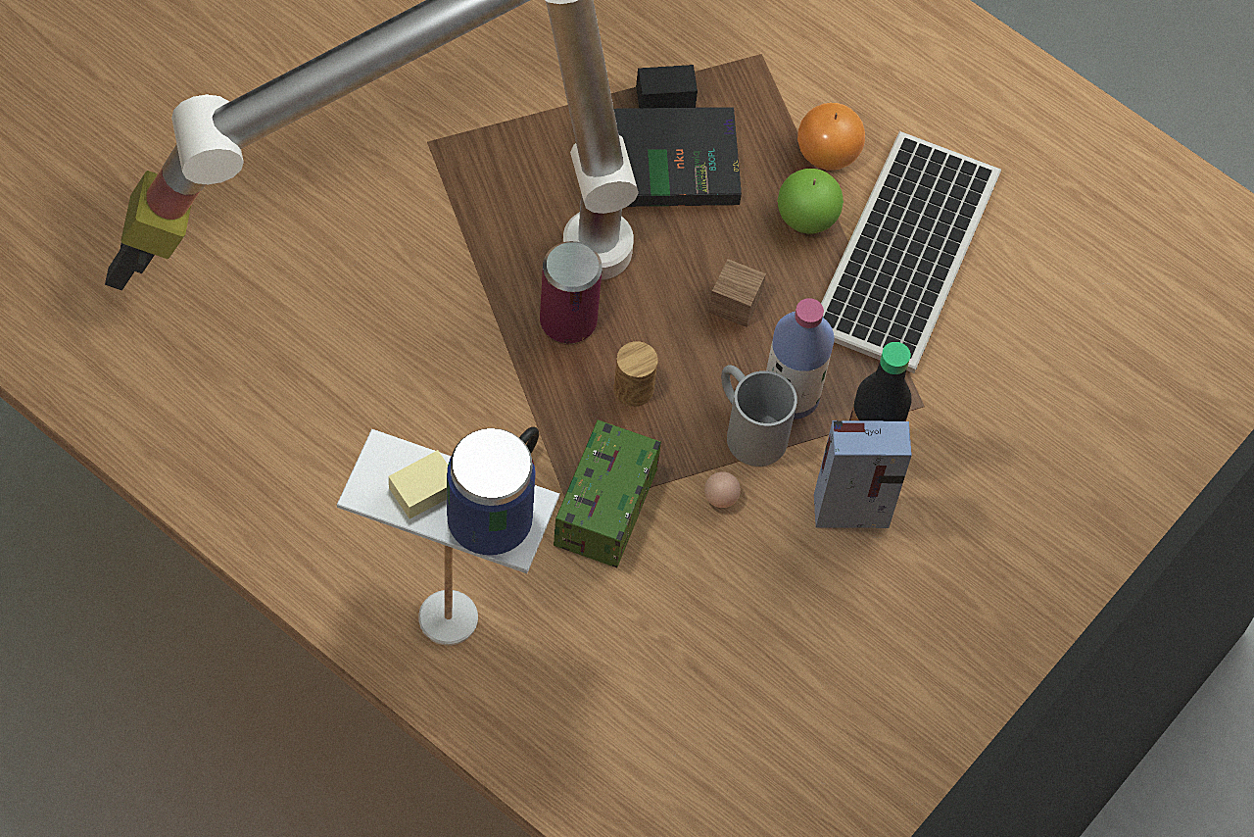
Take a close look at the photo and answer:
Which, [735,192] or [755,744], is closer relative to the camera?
[755,744]

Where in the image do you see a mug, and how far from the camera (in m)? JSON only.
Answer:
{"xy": [758, 415], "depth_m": 3.149}

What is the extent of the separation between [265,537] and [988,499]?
805 millimetres

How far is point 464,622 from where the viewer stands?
3002 millimetres

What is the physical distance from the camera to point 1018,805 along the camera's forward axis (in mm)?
2786

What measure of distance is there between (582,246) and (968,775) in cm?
92.9

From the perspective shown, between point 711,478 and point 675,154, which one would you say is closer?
point 711,478

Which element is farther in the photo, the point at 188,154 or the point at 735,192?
the point at 735,192

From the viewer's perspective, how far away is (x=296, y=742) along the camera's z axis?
12.825ft

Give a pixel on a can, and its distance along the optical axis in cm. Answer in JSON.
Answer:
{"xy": [570, 292], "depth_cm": 308.1}

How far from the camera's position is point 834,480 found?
2991 millimetres

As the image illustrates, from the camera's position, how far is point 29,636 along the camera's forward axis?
13.002 ft

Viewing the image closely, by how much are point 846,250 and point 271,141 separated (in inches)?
27.16

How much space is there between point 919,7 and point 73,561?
1478 millimetres

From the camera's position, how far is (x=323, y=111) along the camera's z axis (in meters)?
3.32

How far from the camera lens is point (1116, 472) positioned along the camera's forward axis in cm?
314.6

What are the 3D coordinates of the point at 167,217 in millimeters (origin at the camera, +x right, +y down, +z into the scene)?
(-480, -210, 2909)

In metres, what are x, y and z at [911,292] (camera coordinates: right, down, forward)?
(0.329, -0.145, 3.223)

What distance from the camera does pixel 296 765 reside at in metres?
3.89
